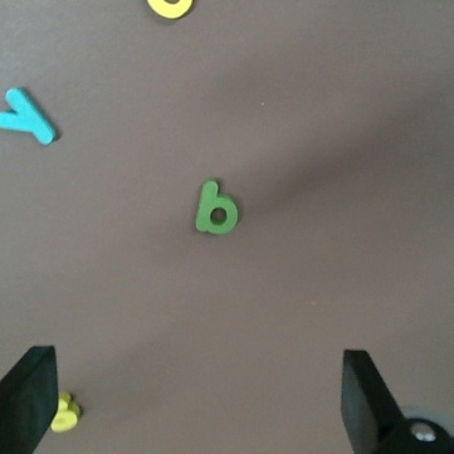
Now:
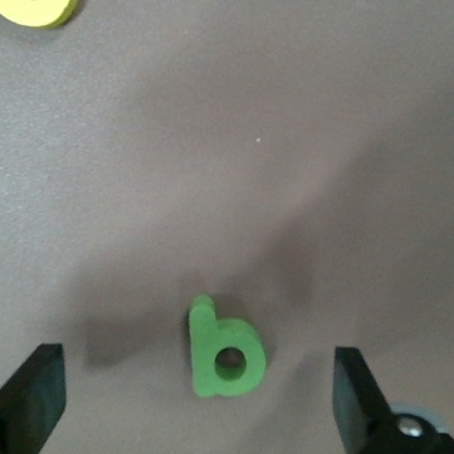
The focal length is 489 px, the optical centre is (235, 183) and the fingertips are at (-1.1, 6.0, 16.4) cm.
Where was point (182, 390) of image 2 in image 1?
[189, 225]
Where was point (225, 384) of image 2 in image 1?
[213, 226]
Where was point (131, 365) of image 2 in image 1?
[163, 207]
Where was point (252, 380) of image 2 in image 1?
[228, 227]
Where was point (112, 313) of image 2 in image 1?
[159, 177]
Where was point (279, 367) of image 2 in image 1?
[244, 225]
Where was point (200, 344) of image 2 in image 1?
[205, 204]
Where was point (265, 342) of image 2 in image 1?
[240, 209]
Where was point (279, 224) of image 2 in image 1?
[262, 149]
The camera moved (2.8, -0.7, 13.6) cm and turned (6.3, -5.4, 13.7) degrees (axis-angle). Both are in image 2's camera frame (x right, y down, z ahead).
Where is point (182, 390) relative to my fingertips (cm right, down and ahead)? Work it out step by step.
Match in image 1: (189, 225)
Lens distortion: small
Without the rotation = (189, 225) rotated by (-6.3, 5.4, -13.7) degrees = (252, 284)
Shift in y = 284 - 390 = -106 px
Pixels from centre = 284 - 183 = 101 px
Depth = (focal length × move down - pixels from centre × move ahead) / shift = (489 × (-0.7) - 101 × 13.6) / (-106) = (-342.3 - 1373.6) / (-106) = -1715.9 / (-106) = 16.2 cm
Right of the camera = (x - centre x) × depth / focal length = (182 - 235) × 16.2 / 489 = -1.8 cm
Down from the camera = (y - centre y) × depth / focal length = (390 - 183) × 16.2 / 489 = 6.9 cm
Offset = (right, down, depth) - fingertips = (-1.8, 6.9, 16.2) - (-1.1, 6.0, 16.4) = (-0.7, 0.9, -0.2) cm
If I closed now, would that point be between the fingertips? yes
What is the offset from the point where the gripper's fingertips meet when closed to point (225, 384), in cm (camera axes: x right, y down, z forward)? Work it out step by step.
Match in image 1: (213, 226)
Lens distortion: small
Without the rotation = (213, 226) rotated by (-6.3, 5.4, -13.7) degrees = (276, 279)
Shift in y = 279 - 384 = -105 px
Pixels from centre = 279 - 183 = 96 px
Depth = (focal length × move down - pixels from centre × move ahead) / shift = (489 × (-0.7) - 96 × 13.6) / (-105) = (-342.3 - 1305.6) / (-105) = -1647.9 / (-105) = 15.7 cm
Right of the camera = (x - centre x) × depth / focal length = (225 - 235) × 15.7 / 489 = -0.3 cm
Down from the camera = (y - centre y) × depth / focal length = (384 - 183) × 15.7 / 489 = 6.5 cm
Offset = (right, down, depth) - fingertips = (-0.3, 6.5, 15.7) - (-1.1, 6.0, 16.4) = (0.8, 0.5, -0.7) cm
If I closed now, would that point be between the fingertips? yes
